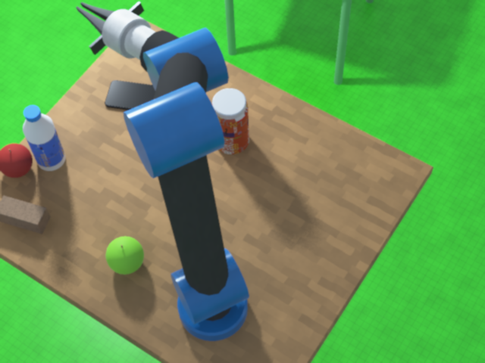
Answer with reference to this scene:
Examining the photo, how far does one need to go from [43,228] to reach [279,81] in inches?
56.12

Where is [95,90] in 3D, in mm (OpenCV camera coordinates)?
(-312, -193, 1848)

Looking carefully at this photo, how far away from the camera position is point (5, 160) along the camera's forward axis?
1.696m

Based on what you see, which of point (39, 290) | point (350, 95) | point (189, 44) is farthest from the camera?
point (350, 95)

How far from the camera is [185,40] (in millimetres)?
1349

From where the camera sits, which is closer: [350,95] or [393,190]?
[393,190]

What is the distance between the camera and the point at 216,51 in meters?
1.340

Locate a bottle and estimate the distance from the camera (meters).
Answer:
(42, 139), 1.655 meters

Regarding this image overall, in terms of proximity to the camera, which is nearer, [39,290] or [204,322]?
[204,322]

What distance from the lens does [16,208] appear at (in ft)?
5.461

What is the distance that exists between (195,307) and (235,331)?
0.138m

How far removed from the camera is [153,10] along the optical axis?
10.208ft

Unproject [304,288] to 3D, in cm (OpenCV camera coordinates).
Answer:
(11.4, 19.7, 160.7)

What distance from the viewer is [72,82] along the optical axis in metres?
2.963

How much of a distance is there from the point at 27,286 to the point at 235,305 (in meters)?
1.208

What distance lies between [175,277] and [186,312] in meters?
0.089

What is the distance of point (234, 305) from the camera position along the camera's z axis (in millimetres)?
1557

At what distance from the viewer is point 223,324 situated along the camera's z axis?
153.9 centimetres
